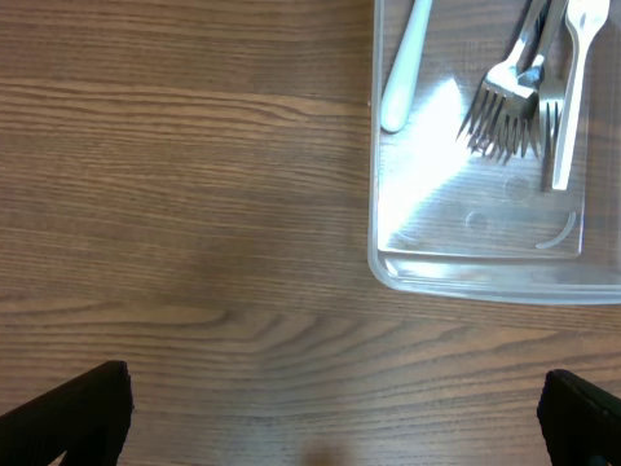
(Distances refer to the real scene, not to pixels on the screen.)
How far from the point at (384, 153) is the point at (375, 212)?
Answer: Roughly 0.045 m
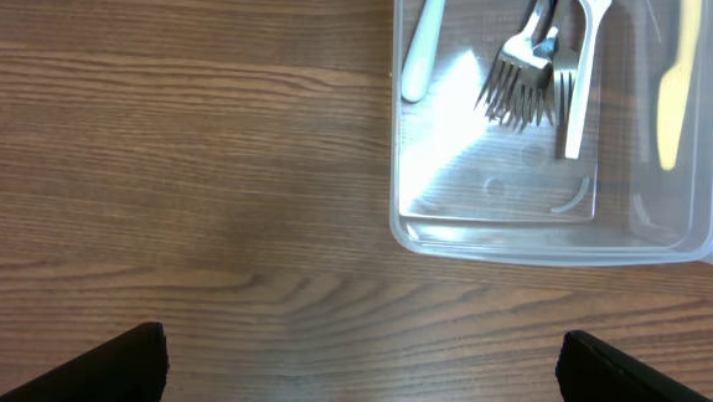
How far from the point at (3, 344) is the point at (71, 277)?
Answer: Roughly 0.074 m
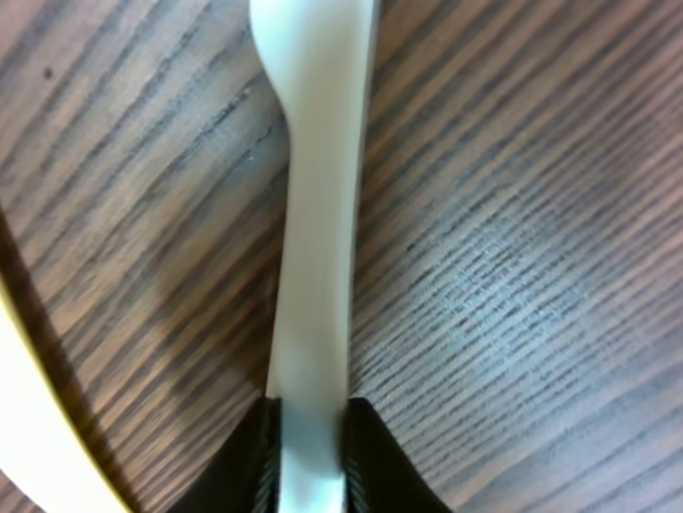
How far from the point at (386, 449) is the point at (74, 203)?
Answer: Roughly 0.071 m
